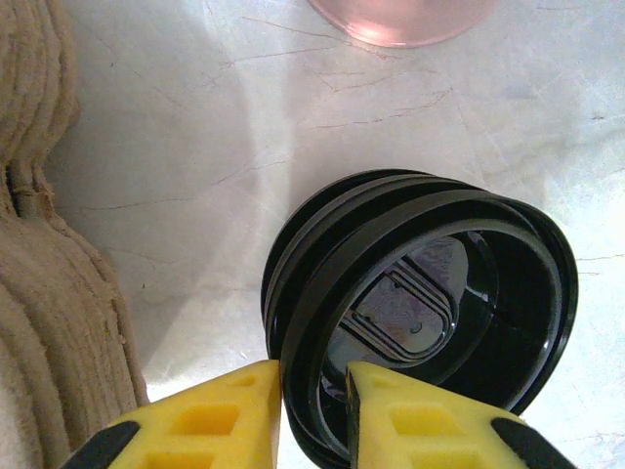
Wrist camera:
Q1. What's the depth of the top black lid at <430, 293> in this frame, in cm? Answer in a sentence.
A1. The distance between the lens and the top black lid at <430, 293> is 11.9 centimetres.

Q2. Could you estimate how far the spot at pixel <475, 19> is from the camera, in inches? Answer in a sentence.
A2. The camera sees the spot at pixel <475, 19> at a depth of 5.5 inches.

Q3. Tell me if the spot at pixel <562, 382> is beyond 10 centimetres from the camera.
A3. Yes.

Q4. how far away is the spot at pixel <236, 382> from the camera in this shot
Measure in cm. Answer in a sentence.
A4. In camera coordinates, the spot at pixel <236, 382> has a depth of 7.9 centimetres.

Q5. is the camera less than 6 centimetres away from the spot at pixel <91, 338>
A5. No.

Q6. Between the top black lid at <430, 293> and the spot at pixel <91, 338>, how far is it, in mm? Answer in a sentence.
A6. The distance from the spot at pixel <91, 338> to the top black lid at <430, 293> is 94 millimetres.

